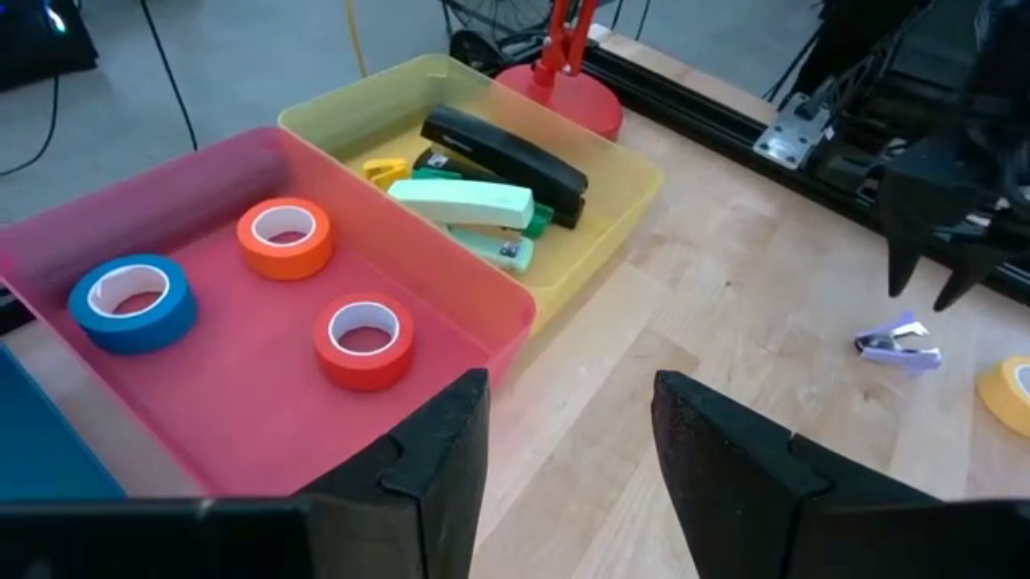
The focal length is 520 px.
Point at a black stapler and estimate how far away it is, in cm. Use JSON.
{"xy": [504, 156], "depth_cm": 43.0}
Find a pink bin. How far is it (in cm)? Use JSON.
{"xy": [177, 185], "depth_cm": 34.9}
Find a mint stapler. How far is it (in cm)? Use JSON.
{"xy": [459, 203], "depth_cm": 38.0}
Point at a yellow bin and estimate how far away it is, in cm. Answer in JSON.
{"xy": [628, 161], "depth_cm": 43.8}
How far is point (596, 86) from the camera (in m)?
0.581
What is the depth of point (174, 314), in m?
0.319
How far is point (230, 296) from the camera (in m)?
0.359
